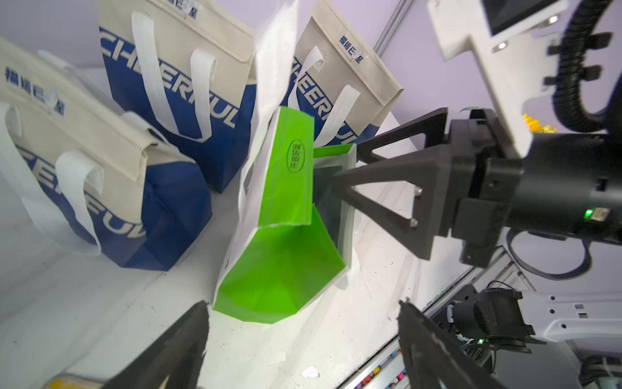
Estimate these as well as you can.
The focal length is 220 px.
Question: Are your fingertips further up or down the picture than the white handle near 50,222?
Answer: In the picture, the fingertips appear further down.

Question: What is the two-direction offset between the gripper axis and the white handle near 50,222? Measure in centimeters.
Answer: Move 27.2 cm to the left and 4.4 cm down.

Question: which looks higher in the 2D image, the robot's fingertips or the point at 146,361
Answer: In the 2D image, the robot's fingertips appear higher than the point at 146,361.

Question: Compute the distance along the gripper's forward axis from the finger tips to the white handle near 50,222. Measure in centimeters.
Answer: Approx. 13.1 cm.

